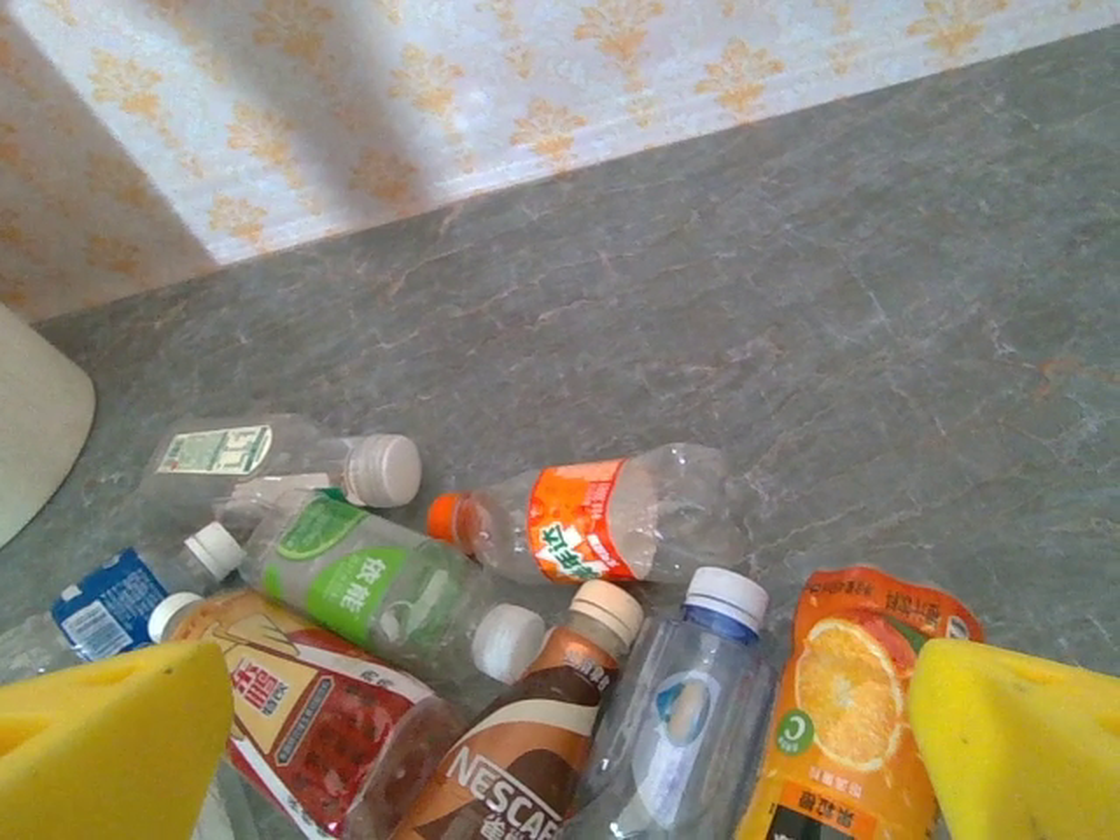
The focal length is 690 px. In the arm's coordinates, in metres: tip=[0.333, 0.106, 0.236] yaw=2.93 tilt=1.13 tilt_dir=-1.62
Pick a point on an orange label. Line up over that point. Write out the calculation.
Orange label: at (569, 499)
Where the gripper would land: (740, 820)
Offset right in the image ≈ -0.054 m
Offset up in the image ≈ 0.124 m
Image right, in the arm's axes = (cos(yaw), sin(yaw)) = (cos(2.93), sin(2.93)) = (-0.978, 0.210)
Image up, in the arm's axes = (-sin(yaw), cos(yaw)) = (-0.210, -0.978)
Move = offset right × image right + offset up × image up = -0.054 × (-0.978, 0.210) + 0.124 × (-0.210, -0.978) = (0.027, -0.133) m
Goal = tip + move = (0.333, 0.106) + (0.027, -0.133) = (0.360, -0.027) m
Distance to move = √(0.027² + (-0.133)²) = 0.136 m
Already lined up (within 0.02 m)? 0.136 ≥ 0.02, so no
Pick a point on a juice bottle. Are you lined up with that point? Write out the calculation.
Juice bottle: at (643, 517)
Where the gripper would land: (740, 820)
Offset right in the image ≈ -0.022 m
Offset up in the image ≈ 0.110 m
Image right, in the arm's axes = (cos(yaw), sin(yaw)) = (cos(2.93), sin(2.93)) = (-0.978, 0.210)
Image up, in the arm's axes = (-sin(yaw), cos(yaw)) = (-0.210, -0.978)
Move = offset right × image right + offset up × image up = -0.022 × (-0.978, 0.210) + 0.110 × (-0.210, -0.978) = (-0.002, -0.112) m
Goal = tip + move = (0.333, 0.106) + (-0.002, -0.112) = (0.331, -0.006) m
Distance to move = √((-0.002)² + (-0.112)²) = 0.112 m
Lined up (within 0.02 m)? 0.112 ≥ 0.02, so no
